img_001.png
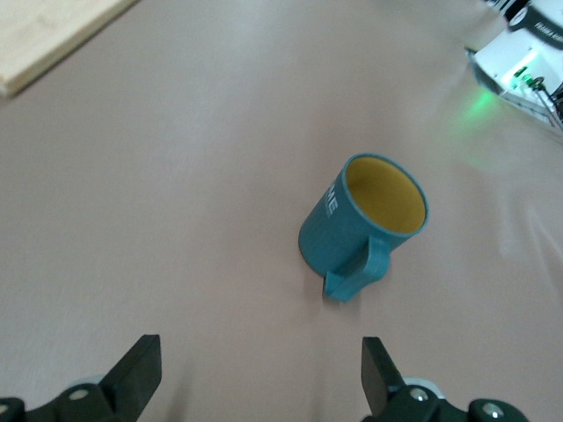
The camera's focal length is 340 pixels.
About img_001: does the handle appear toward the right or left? right
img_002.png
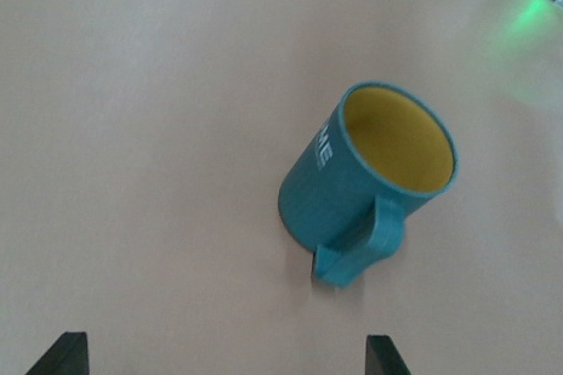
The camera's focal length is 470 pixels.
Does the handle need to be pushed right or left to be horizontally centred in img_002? left
